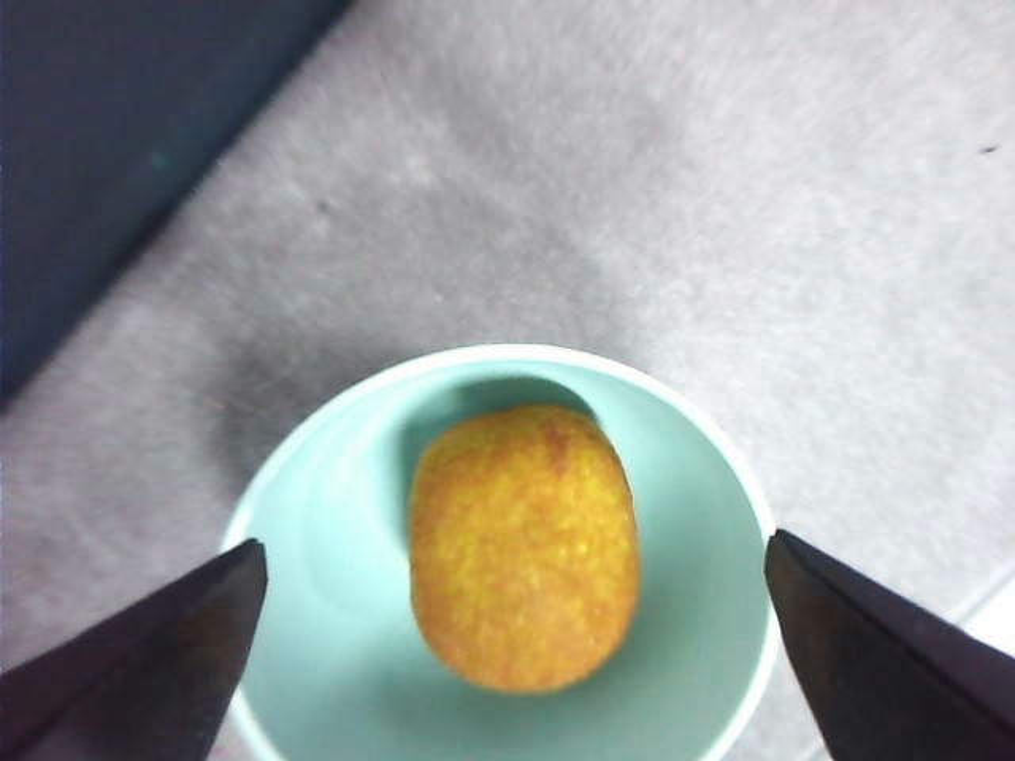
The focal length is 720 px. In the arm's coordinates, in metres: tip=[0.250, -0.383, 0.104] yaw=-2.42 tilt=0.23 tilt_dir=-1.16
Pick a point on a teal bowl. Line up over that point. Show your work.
Teal bowl: at (335, 525)
Spot straight below the gripper: (512, 492)
Gap right in the picture ≈ -0.045 m
Gap up in the picture ≈ -0.016 m
Picture right, in the arm's axes = (cos(yaw), sin(yaw)) = (cos(-2.42), sin(-2.42)) = (-0.751, -0.661)
Picture up, in the arm's axes = (-sin(yaw), cos(yaw)) = (0.661, -0.751)
Move = gap right · picture right + gap up · picture up = -0.045 · (-0.751, -0.661) + (-0.016) · (0.661, -0.751) = (0.023, 0.042) m
Target = tip + move = (0.250, -0.383) + (0.023, 0.042) = (0.273, -0.341) m
Length of the move = √(0.023² + 0.042²) = 0.048 m
Lined up before the move (within 0.02 m)? 0.048 ≥ 0.02, so no
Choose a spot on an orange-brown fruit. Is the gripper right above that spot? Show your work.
Orange-brown fruit: at (524, 544)
Spot straight below the gripper: (512, 492)
Gap right in the picture ≈ 0.003 m
Gap up in the picture ≈ -0.012 m
Picture right, in the arm's axes = (cos(yaw), sin(yaw)) = (cos(-2.42), sin(-2.42)) = (-0.751, -0.661)
Picture up, in the arm's axes = (-sin(yaw), cos(yaw)) = (0.661, -0.751)
Move = gap right · picture right + gap up · picture up = 0.003 · (-0.751, -0.661) + (-0.012) · (0.661, -0.751) = (-0.010, 0.007) m
Target = tip + move = (0.250, -0.383) + (-0.010, 0.007) = (0.240, -0.376) m
Length of the move = √((-0.010)² + 0.007²) = 0.012 m
Lined up (within 0.02 m)? 0.012 < 0.02, so yes
